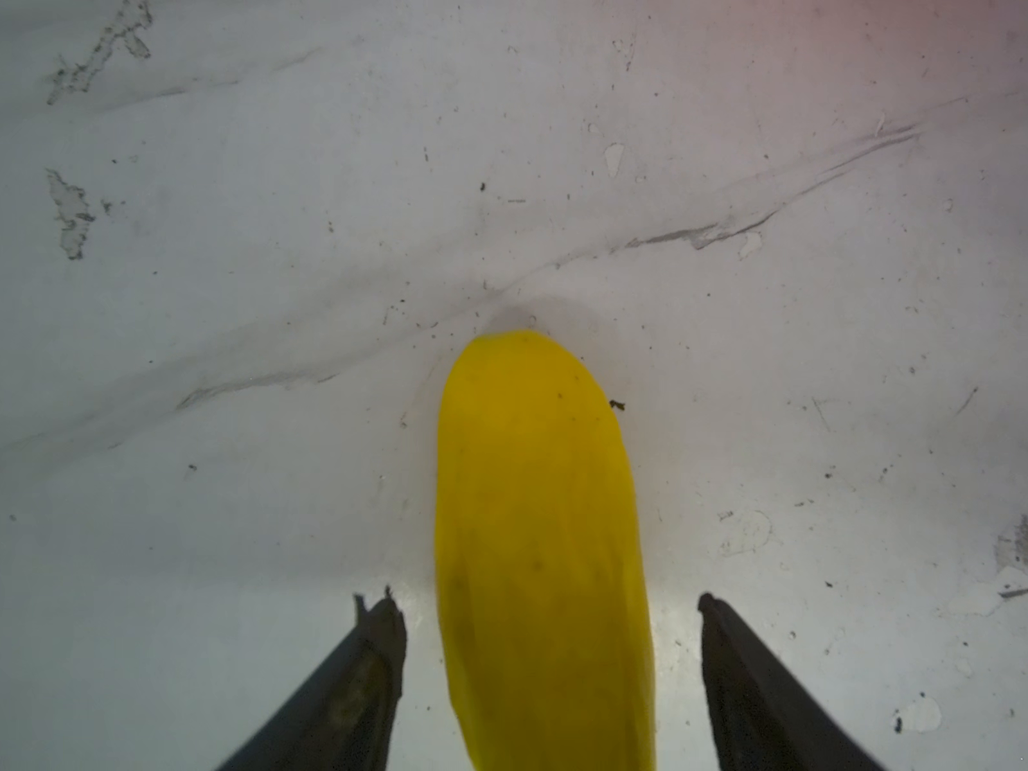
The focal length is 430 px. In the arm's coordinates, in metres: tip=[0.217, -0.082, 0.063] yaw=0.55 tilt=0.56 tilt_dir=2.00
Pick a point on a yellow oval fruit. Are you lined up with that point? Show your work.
Yellow oval fruit: pixel (543, 598)
Going straight down, the gripper lands at: (553, 631)
Offset right in the picture ≈ -0.002 m
Offset up in the picture ≈ 0.006 m
Picture right, in the arm's axes = (cos(yaw), sin(yaw)) = (cos(0.55), sin(0.55)) = (0.853, 0.523)
Picture up, in the arm's axes = (-sin(yaw), cos(yaw)) = (-0.523, 0.853)
Move = offset right × picture right + offset up × picture up = -0.002 × (0.853, 0.523) + 0.006 × (-0.523, 0.853) = (-0.005, 0.004) m
Goal = tip + move = (0.217, -0.082) + (-0.005, 0.004) = (0.212, -0.078) m
Distance to move = √((-0.005)² + 0.004²) = 0.006 m
Lined up (within 0.02 m)? 0.006 < 0.02, so yes
